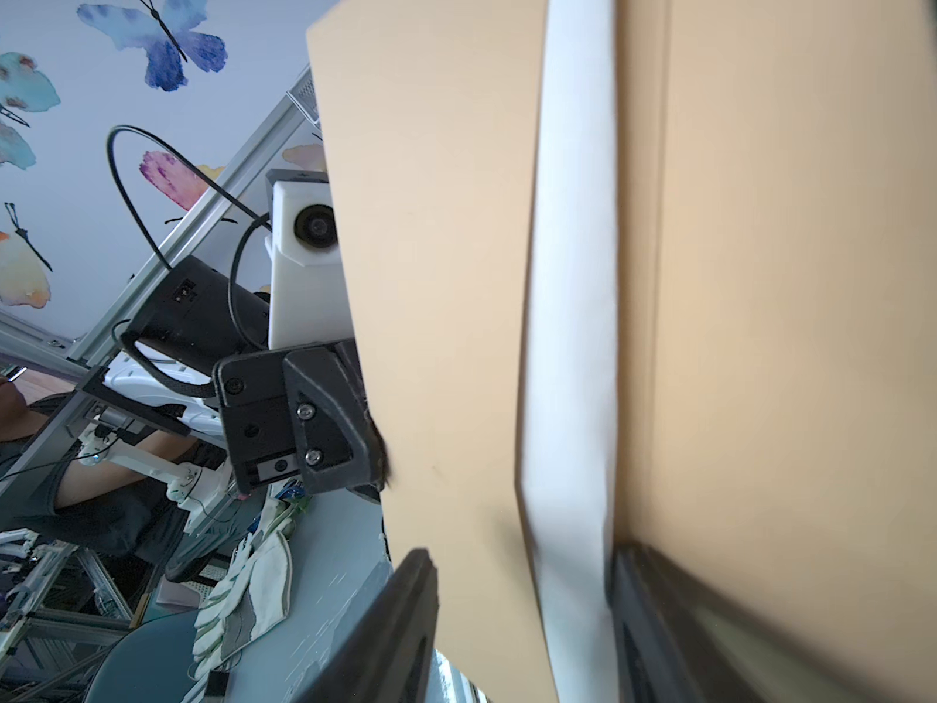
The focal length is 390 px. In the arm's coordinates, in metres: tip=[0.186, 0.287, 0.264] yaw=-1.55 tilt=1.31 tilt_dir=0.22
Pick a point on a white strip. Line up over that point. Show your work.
White strip: at (571, 309)
Spot straight below the gripper: (531, 581)
Gap right in the picture ≈ 0.042 m
Gap up in the picture ≈ 0.026 m
Picture right, in the arm's axes = (cos(yaw), sin(yaw)) = (cos(-1.55), sin(-1.55)) = (0.021, -1.000)
Picture up, in the arm's axes = (-sin(yaw), cos(yaw)) = (1.000, 0.021)
Move = gap right × picture right + gap up × picture up = 0.042 × (0.021, -1.000) + 0.026 × (1.000, 0.021) = (0.027, -0.041) m
Goal = tip + move = (0.186, 0.287) + (0.027, -0.041) = (0.213, 0.246) m
Distance to move = √(0.027² + (-0.041)²) = 0.049 m
Already lined up (within 0.02 m)? 0.049 ≥ 0.02, so no
